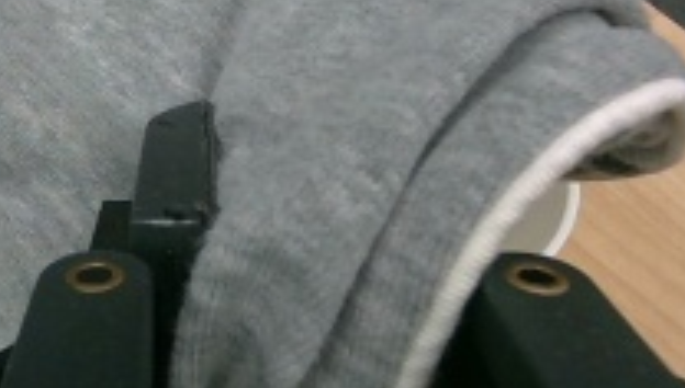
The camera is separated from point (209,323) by 3 inches.
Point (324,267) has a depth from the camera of 3 inches.
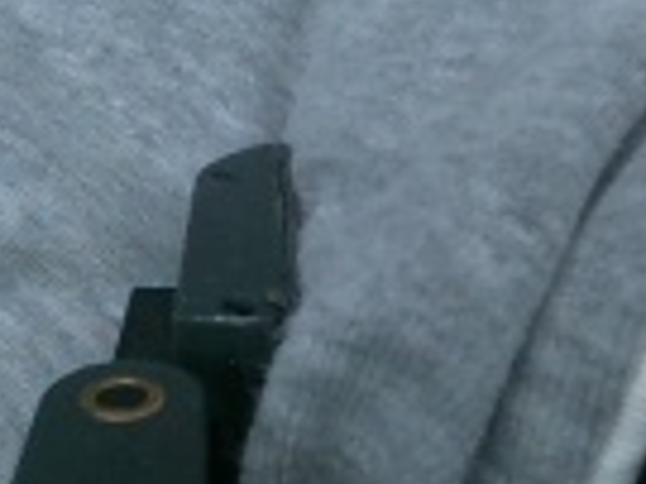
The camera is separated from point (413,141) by 3 inches.
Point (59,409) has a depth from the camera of 3 inches.
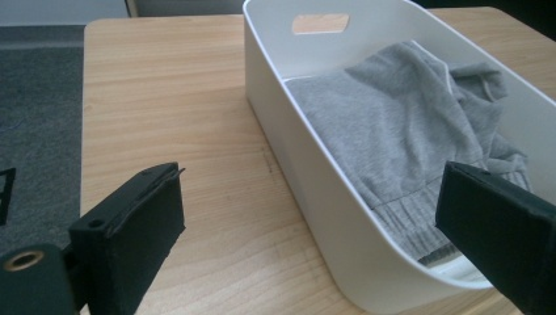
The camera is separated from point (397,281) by 5 inches.
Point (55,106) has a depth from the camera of 41 inches.
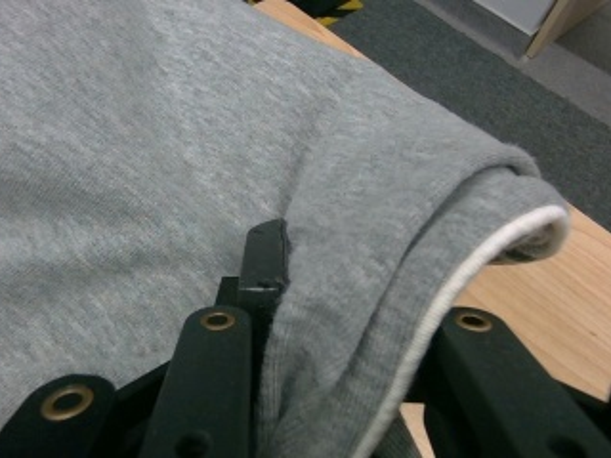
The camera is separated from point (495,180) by 3 inches.
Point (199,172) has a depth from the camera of 5 inches.
